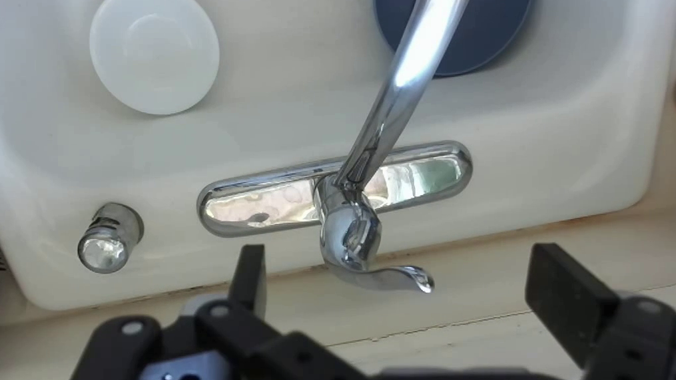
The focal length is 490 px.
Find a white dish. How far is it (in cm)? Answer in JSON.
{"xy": [155, 48], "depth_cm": 53.5}
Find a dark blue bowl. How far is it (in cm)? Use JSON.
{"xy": [483, 23], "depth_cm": 53.2}
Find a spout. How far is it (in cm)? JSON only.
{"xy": [410, 64], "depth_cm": 29.5}
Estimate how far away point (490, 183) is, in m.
0.460
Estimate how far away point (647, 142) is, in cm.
45.1
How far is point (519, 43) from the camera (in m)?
0.529
